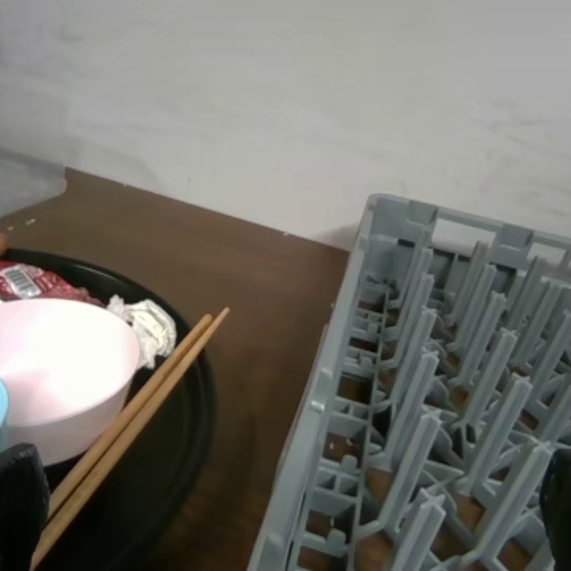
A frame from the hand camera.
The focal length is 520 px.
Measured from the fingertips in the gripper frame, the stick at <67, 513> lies 0.111m left, 0.141m down and 0.114m forward.
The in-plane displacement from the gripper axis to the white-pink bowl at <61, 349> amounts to 0.158m left and 0.117m down.
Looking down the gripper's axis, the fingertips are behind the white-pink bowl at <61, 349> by 0.230m.
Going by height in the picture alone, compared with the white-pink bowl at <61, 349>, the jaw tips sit lower.
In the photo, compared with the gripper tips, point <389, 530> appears lower.
